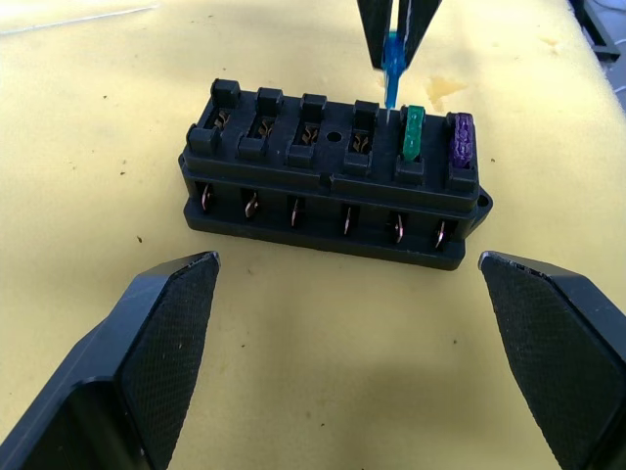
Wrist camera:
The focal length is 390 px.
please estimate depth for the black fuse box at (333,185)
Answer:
4.6 inches.
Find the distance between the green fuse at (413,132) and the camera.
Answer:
4.6 inches.
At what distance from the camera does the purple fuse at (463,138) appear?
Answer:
4.6 inches.
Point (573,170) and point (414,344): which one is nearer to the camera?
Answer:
Point (414,344).
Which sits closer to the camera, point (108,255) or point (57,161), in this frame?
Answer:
Point (108,255).
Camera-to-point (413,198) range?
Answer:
4.5 inches.
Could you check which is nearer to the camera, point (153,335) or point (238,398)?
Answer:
Point (153,335).
